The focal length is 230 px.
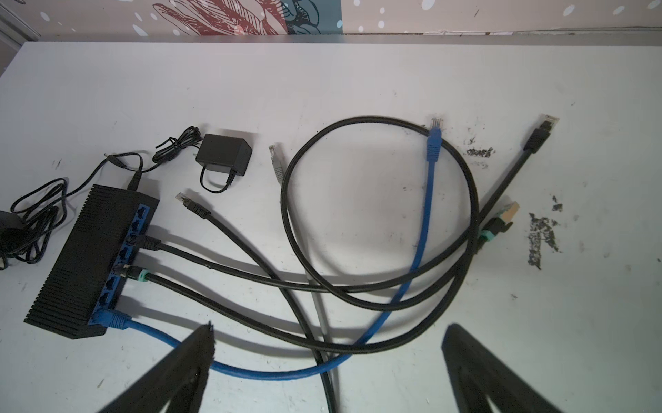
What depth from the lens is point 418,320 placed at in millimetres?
204

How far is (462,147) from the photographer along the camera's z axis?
0.810 feet

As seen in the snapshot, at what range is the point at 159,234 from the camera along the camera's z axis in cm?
26.6

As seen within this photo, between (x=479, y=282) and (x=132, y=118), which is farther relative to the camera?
(x=132, y=118)

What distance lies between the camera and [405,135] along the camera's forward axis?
0.855 feet

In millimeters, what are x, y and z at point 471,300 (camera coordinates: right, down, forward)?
(124, 80, 203)

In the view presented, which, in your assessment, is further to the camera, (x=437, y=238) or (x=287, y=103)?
(x=287, y=103)

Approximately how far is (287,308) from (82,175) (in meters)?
0.331

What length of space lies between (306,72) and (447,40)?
187 millimetres

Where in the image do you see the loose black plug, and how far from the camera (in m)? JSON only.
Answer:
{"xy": [188, 200], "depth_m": 0.261}

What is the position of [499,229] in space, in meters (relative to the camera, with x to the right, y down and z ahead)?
(0.150, 0.022, 0.205)

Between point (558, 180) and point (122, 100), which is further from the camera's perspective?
point (122, 100)

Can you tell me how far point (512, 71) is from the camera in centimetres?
26.6

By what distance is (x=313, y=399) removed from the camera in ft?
0.647

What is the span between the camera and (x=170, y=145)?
0.306 m

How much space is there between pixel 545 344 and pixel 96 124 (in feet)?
1.890

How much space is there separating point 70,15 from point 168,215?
1.481ft

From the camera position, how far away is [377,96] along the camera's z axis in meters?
0.282
